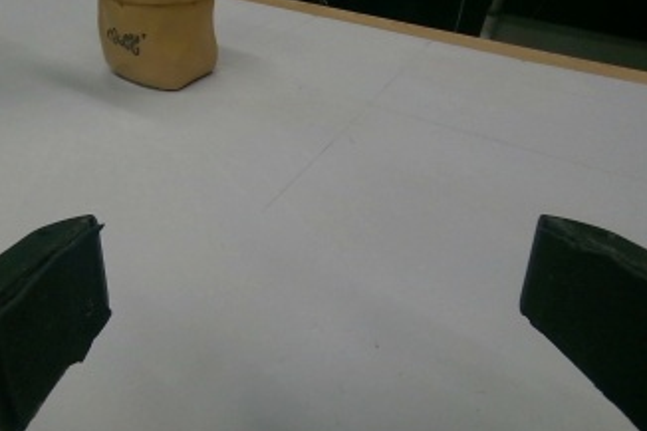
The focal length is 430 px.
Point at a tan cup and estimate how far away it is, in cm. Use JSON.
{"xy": [153, 34], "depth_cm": 27.8}
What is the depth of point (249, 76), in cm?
32.8
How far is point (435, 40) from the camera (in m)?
0.419
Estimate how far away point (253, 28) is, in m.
0.407
